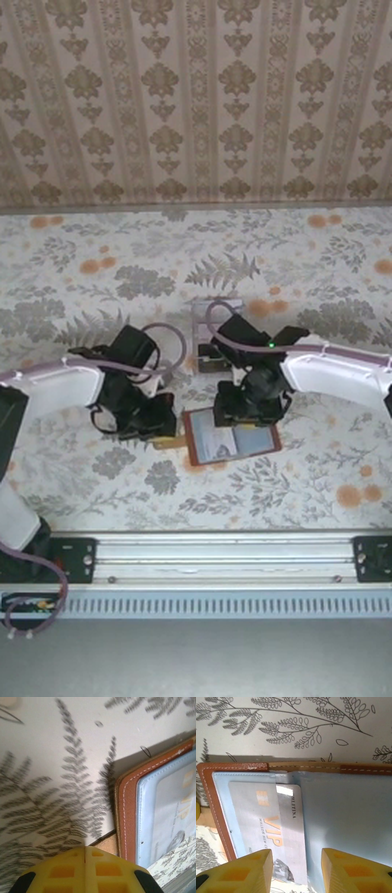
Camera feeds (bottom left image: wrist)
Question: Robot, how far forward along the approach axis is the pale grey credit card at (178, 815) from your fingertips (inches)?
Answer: 1.4

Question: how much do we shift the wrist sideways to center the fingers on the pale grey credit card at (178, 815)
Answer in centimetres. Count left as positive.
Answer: -7.3

